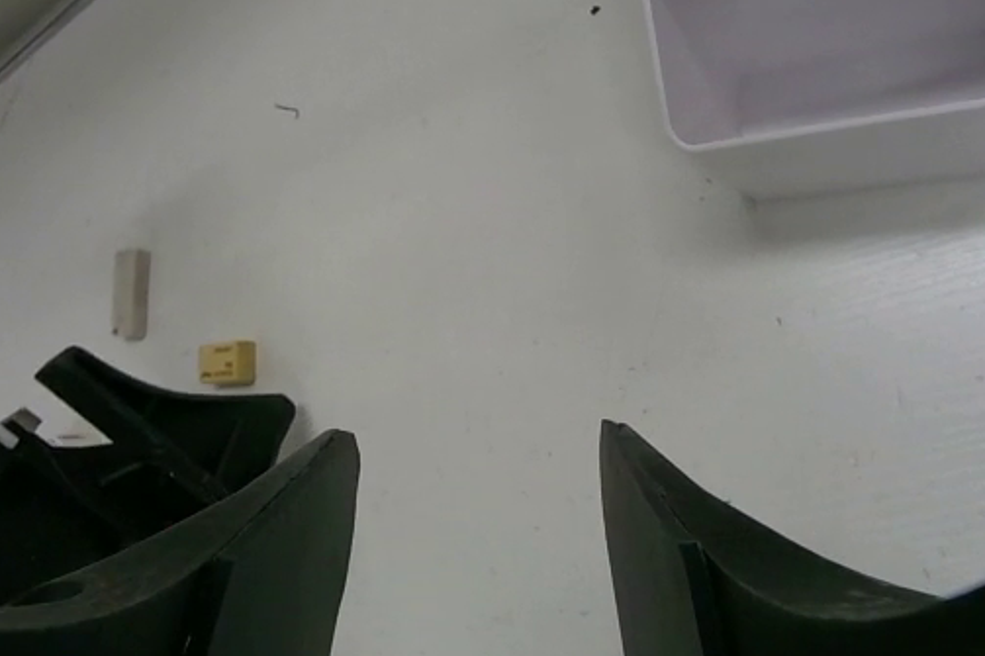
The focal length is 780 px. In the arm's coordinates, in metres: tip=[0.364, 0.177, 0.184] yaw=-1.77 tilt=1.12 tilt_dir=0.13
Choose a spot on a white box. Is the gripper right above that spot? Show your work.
White box: at (864, 42)
Spot straight below the gripper: (735, 448)
Offset right in the picture: about 0.059 m
Offset up in the picture: about 0.123 m
Picture right, in the arm's axes = (cos(yaw), sin(yaw)) = (cos(-1.77), sin(-1.77)) = (-0.198, -0.980)
Picture up, in the arm's axes = (-sin(yaw), cos(yaw)) = (0.980, -0.198)
Move = offset right * picture right + offset up * picture up = 0.059 * (-0.198, -0.980) + 0.123 * (0.980, -0.198) = (0.109, -0.082) m
Target = tip + move = (0.364, 0.177) + (0.109, -0.082) = (0.473, 0.095) m
Distance to move = sqrt(0.109^2 + (-0.082)^2) = 0.136 m
Lined up (within 0.02 m)? 0.136 >= 0.02, so no
